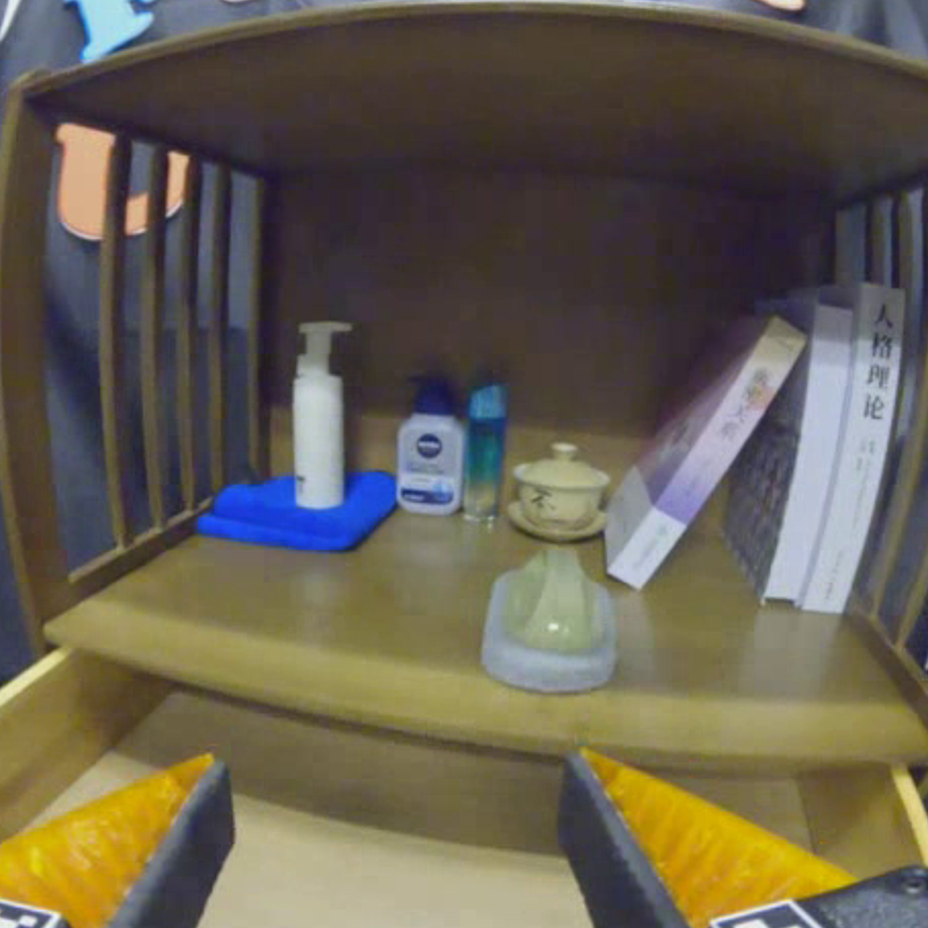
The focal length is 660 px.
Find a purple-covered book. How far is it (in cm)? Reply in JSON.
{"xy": [708, 426], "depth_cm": 40.2}
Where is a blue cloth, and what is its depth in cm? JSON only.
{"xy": [254, 514], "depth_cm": 53.6}
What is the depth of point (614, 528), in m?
0.524
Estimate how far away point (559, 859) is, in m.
0.326
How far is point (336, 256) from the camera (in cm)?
59.2
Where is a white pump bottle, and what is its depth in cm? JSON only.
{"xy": [317, 385], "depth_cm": 56.3}
